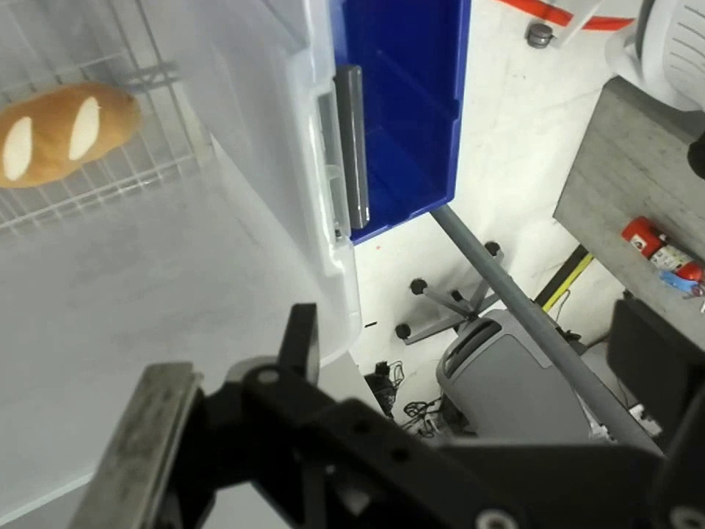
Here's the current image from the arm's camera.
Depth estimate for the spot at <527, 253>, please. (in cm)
about 273cm
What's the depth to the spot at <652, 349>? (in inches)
about 5in
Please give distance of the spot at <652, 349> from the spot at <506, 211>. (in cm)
about 230cm
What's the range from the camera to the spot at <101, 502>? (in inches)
about 3in
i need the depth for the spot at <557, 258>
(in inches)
about 115in
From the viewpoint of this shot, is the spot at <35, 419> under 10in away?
no
